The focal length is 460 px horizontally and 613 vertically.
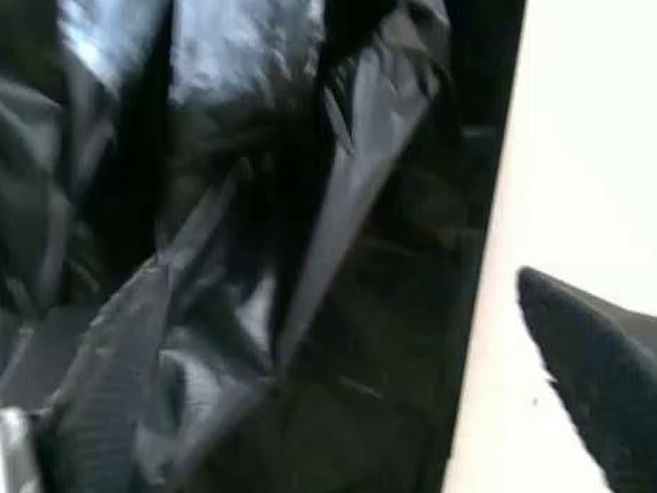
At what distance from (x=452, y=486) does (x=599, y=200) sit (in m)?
0.167

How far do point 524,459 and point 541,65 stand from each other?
0.624ft

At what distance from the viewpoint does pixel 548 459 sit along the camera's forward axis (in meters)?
0.312

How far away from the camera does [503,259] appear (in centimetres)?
30.9

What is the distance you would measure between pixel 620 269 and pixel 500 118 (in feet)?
0.349

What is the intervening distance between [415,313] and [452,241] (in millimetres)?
39

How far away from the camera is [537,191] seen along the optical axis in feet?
1.003

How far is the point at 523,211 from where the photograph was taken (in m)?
0.307

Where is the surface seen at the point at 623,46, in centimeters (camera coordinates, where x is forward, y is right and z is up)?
(29.7, 17.6, 9.0)

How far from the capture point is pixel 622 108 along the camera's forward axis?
11.76 inches

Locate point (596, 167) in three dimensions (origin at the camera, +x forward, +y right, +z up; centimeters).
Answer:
(30.1, 16.4, 3.6)

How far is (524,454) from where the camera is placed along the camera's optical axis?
0.314 metres

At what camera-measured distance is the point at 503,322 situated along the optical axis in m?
0.311

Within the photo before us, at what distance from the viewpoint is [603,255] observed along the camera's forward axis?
303 mm

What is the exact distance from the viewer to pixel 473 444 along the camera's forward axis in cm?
31.6

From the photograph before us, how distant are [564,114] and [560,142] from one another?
13 millimetres

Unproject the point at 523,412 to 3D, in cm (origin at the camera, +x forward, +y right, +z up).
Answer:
(31.3, 12.7, -8.2)

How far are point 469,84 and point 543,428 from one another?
0.569 feet
